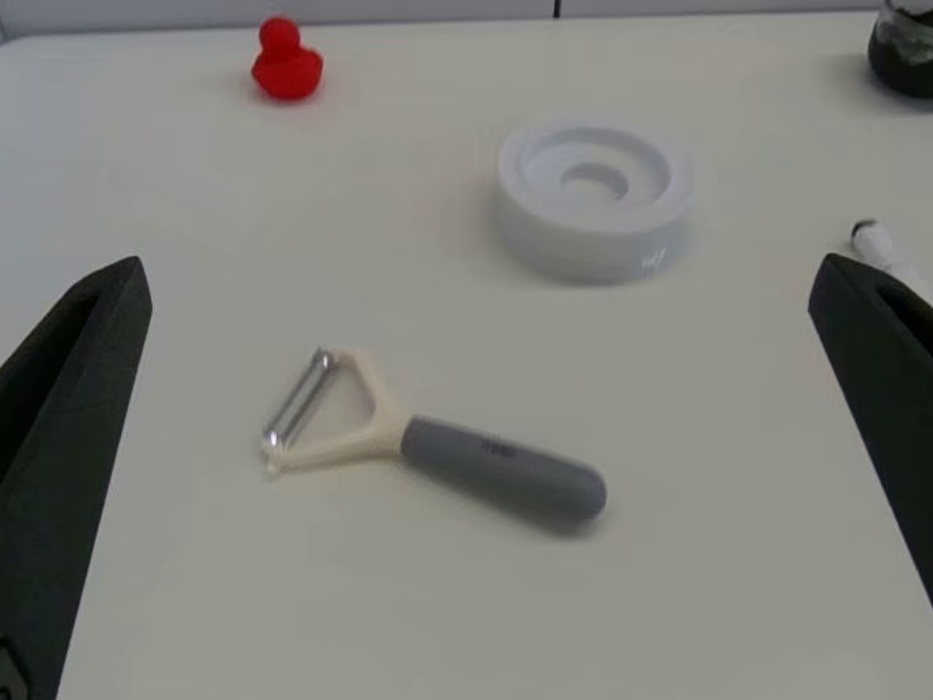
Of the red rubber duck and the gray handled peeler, the red rubber duck is taller.
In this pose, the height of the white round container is 3.5 cm.
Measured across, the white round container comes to 9.8 cm.
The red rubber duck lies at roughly 56.0 cm from the camera.
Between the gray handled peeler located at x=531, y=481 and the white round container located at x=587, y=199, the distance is 18.4 cm.
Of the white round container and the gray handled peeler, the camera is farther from the white round container.
